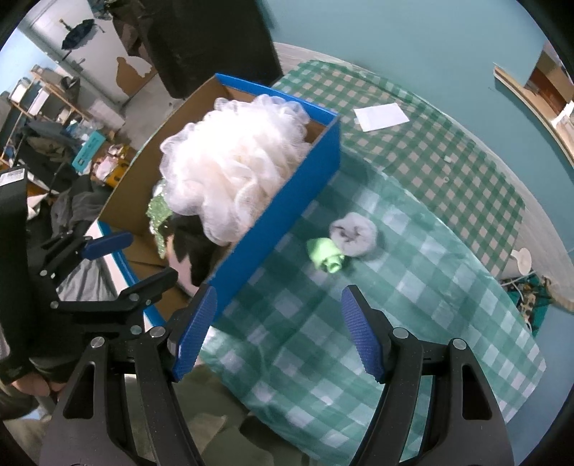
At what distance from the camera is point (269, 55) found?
3.041 ft

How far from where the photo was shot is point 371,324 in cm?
8.0

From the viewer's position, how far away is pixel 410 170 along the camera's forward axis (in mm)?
598

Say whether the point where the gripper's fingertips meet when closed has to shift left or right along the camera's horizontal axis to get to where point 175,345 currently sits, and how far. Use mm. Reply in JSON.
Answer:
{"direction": "left", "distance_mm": 39}

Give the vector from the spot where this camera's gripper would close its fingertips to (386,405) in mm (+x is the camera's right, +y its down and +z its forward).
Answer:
(29, 12, -87)

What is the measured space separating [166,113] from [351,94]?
1.571 metres

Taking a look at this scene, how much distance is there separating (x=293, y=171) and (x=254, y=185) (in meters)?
0.043

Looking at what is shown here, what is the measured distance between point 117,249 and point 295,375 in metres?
0.264

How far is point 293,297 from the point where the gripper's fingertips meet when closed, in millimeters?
161

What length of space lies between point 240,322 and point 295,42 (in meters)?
1.171

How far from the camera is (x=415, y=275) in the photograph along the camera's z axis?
24.9 cm

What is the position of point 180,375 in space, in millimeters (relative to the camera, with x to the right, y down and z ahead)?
(-35, 51, 61)

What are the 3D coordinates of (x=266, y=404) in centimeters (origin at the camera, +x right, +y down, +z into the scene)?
(-1.7, 25.1, 24.9)

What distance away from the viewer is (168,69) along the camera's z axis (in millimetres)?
755

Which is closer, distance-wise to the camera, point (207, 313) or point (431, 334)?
point (207, 313)

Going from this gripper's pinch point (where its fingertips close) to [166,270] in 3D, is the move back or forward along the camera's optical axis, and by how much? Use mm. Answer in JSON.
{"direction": "forward", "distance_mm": 24}

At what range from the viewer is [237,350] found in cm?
28.0

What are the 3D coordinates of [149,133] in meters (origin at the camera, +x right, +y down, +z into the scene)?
(-1.110, -0.850, 1.539)

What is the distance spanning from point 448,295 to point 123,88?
3152mm

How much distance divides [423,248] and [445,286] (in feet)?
0.208

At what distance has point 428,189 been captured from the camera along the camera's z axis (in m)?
0.576

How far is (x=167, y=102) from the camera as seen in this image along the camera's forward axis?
1599 mm

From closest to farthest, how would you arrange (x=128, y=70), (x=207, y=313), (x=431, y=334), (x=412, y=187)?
1. (x=207, y=313)
2. (x=431, y=334)
3. (x=412, y=187)
4. (x=128, y=70)

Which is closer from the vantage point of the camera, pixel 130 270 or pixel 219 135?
pixel 219 135

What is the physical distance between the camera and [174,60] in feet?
2.189

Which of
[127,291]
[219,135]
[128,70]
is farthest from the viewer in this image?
[128,70]

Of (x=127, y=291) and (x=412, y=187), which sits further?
(x=412, y=187)
